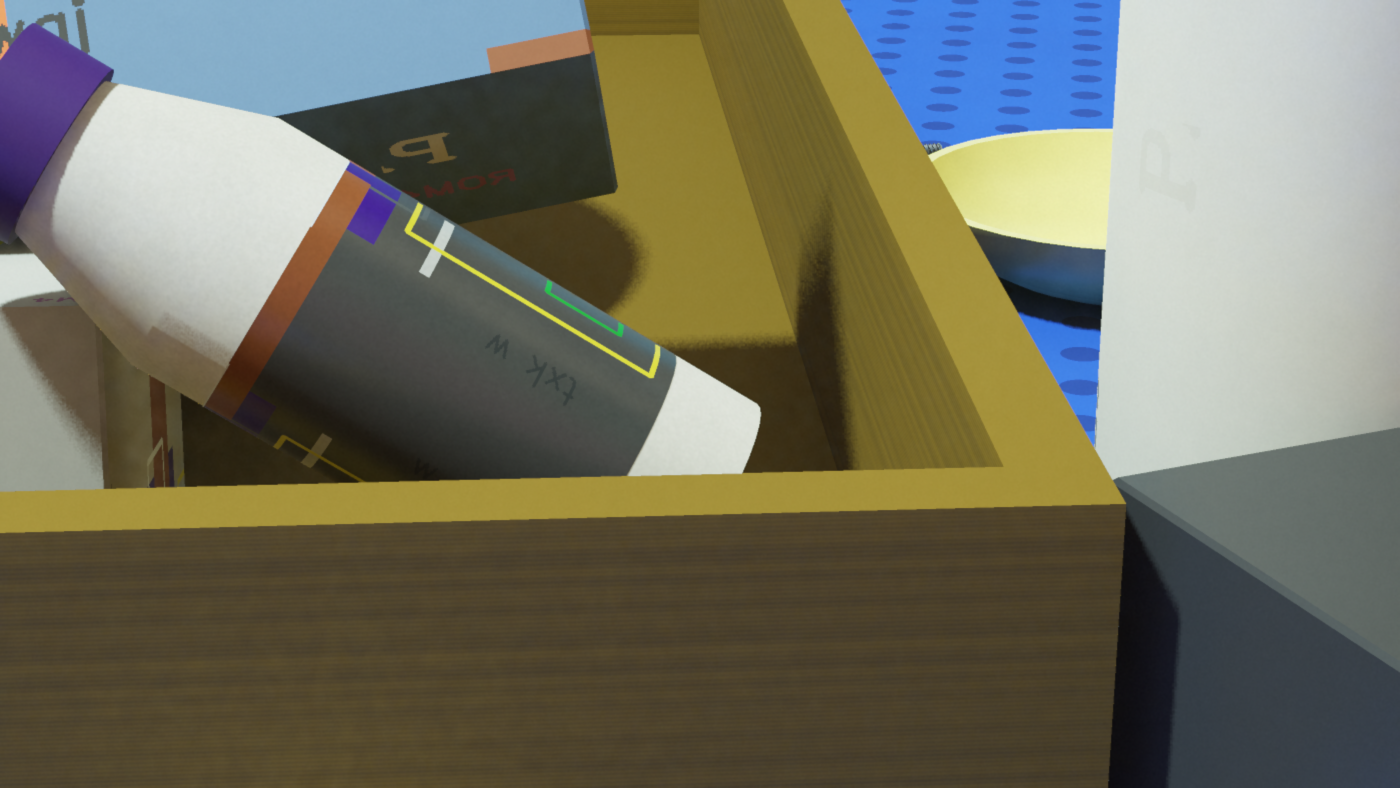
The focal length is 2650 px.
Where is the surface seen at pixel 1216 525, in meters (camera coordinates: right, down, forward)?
(0.068, 0.017, 0.351)

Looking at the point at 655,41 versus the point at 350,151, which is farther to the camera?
the point at 655,41

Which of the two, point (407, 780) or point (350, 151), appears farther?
point (350, 151)

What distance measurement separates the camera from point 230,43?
0.45m

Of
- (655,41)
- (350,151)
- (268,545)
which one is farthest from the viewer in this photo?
(655,41)

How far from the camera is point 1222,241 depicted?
39.8 centimetres

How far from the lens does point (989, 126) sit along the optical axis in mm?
816

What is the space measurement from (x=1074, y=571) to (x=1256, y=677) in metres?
0.03

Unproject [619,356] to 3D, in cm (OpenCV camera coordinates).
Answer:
(-1.2, -0.6, 39.0)

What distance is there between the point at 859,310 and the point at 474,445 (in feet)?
0.47

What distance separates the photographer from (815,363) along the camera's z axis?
0.58 meters

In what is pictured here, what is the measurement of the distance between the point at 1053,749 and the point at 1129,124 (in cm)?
10.6

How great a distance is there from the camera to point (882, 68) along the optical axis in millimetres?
886

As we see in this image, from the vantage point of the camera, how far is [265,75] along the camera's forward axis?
44.9cm

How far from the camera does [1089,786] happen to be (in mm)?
362

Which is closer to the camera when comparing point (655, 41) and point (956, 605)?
point (956, 605)

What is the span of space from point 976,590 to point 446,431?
8.1 centimetres

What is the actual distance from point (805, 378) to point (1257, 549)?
0.853ft

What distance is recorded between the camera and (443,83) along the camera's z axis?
0.45 m

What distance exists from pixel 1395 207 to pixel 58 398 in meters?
0.20

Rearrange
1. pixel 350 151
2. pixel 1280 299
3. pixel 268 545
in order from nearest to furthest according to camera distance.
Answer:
pixel 268 545
pixel 1280 299
pixel 350 151

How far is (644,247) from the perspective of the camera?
0.69 m

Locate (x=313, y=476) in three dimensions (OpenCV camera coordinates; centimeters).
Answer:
(-7.9, 1.7, 54.4)
